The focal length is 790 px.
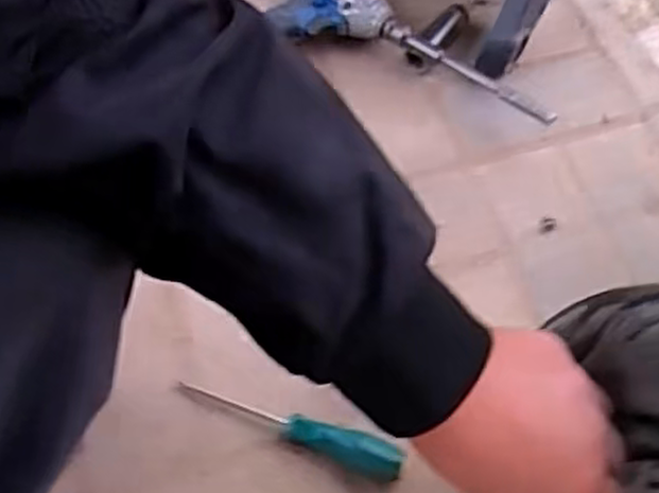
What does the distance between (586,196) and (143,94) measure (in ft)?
1.842

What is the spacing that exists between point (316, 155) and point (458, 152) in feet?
1.577

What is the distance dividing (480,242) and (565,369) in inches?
14.24

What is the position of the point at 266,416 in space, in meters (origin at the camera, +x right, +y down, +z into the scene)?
(-0.048, 0.130, 0.650)

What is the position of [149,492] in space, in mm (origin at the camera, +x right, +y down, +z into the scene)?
(-133, 181, 633)

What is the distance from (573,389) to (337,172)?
157mm

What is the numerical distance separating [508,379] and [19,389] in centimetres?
20.5

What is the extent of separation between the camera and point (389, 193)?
12.85 inches

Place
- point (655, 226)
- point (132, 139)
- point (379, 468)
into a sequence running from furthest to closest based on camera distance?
point (655, 226), point (379, 468), point (132, 139)

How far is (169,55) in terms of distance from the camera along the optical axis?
0.290 m

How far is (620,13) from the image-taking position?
0.827 m

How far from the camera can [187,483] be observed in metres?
0.636

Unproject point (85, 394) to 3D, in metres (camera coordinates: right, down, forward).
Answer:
(-0.089, 0.053, 0.306)

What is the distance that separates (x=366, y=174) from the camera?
1.046 ft

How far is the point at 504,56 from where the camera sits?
777 mm

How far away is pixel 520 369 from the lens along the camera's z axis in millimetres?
371

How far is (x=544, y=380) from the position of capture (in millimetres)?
372

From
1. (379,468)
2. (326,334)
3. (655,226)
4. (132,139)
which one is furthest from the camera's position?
(655,226)

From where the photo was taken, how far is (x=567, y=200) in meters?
0.741

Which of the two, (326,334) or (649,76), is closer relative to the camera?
(326,334)

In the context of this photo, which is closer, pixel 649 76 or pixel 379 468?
pixel 379 468

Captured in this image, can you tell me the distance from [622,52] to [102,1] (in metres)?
0.674
